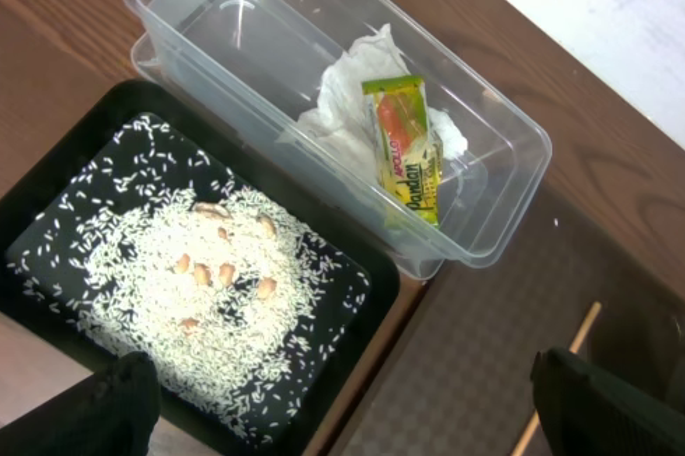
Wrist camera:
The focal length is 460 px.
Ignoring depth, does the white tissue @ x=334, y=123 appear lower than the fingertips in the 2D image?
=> No.
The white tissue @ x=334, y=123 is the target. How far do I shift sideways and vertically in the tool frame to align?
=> The gripper should go 0.008 m to the left and 0.034 m down.
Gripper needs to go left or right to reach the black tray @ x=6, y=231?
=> The answer is left.
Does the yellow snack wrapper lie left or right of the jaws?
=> Should be right.
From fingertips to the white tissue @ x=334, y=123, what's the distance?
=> I estimate 0.329 m.
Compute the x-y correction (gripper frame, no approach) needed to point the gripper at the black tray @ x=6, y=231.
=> The sideways and vertical offset from the gripper's axis to the black tray @ x=6, y=231 is 0.246 m to the left and 0.084 m down.
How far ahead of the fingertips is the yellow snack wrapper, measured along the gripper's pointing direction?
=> About 0.311 m.
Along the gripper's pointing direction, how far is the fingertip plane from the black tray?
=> 0.217 m more.
